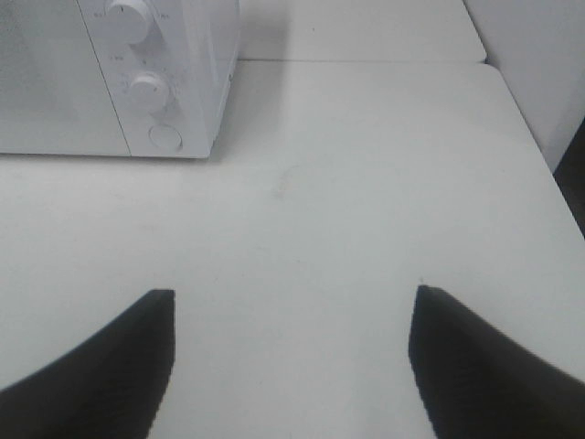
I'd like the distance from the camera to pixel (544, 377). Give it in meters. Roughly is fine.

0.08

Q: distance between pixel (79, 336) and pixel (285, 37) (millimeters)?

557

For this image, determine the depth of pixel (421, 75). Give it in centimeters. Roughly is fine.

68

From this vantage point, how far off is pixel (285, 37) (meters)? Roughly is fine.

0.76

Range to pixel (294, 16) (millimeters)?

812

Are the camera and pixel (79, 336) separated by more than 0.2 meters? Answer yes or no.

Yes

